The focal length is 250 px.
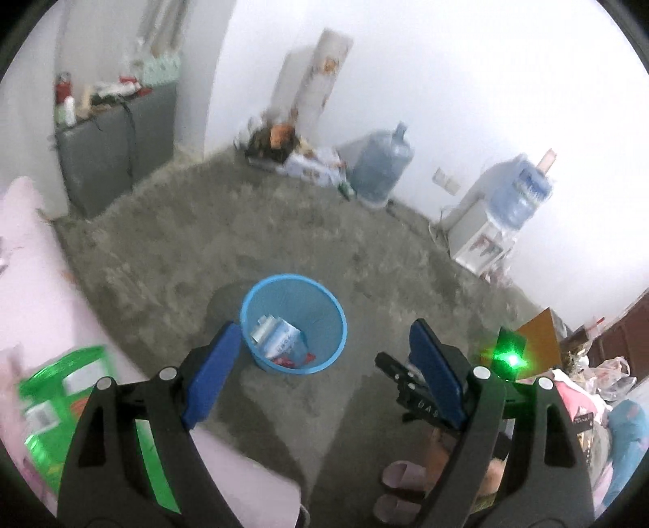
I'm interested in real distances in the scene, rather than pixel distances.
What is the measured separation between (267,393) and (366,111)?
4.496ft

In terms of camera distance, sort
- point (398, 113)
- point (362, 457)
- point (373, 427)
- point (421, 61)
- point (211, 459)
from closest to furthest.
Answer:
point (211, 459) < point (362, 457) < point (373, 427) < point (421, 61) < point (398, 113)

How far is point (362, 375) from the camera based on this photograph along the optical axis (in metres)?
0.742

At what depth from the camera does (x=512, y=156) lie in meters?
1.045

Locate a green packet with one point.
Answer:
(61, 390)

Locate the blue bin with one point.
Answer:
[293,322]

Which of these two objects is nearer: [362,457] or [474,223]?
[362,457]

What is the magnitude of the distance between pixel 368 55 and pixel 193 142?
1019 mm

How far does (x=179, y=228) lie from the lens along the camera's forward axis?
2.722ft

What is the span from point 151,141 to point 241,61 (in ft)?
1.860

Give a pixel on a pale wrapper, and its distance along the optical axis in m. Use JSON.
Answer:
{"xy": [276, 337], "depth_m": 0.632}

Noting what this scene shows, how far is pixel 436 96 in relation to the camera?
1007 millimetres

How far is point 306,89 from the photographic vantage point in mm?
1073

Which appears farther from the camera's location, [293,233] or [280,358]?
[293,233]

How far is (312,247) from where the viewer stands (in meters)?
1.008

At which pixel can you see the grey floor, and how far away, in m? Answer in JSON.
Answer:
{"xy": [283, 235], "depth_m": 0.992}

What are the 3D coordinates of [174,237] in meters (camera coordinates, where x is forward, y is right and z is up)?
(0.800, -0.556, 0.079)

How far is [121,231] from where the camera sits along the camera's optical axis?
2.339 feet

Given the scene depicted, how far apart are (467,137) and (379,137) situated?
0.509 meters

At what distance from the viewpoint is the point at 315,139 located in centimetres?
138.3

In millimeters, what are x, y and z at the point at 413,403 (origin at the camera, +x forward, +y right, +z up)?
(183, 77, -127)
